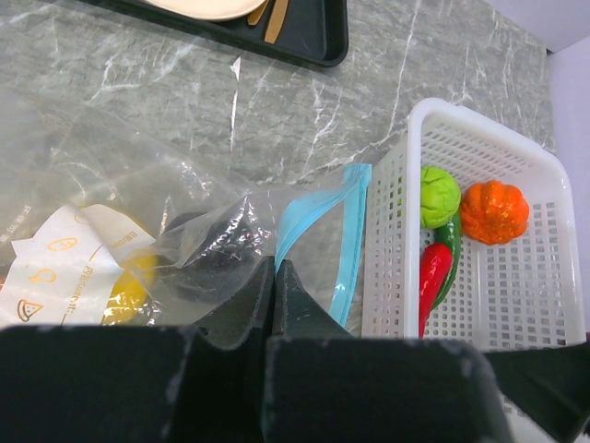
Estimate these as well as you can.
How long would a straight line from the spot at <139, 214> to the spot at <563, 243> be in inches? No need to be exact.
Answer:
18 in.
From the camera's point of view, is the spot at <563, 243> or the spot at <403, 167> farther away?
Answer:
The spot at <563, 243>.
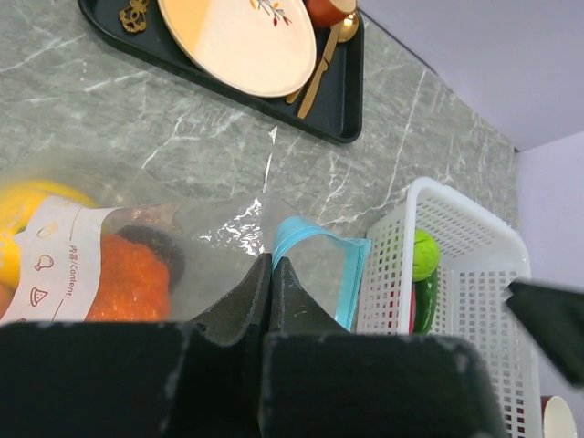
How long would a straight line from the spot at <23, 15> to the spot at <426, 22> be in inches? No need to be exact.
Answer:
22 in.
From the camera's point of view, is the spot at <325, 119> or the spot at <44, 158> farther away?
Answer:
The spot at <325, 119>.
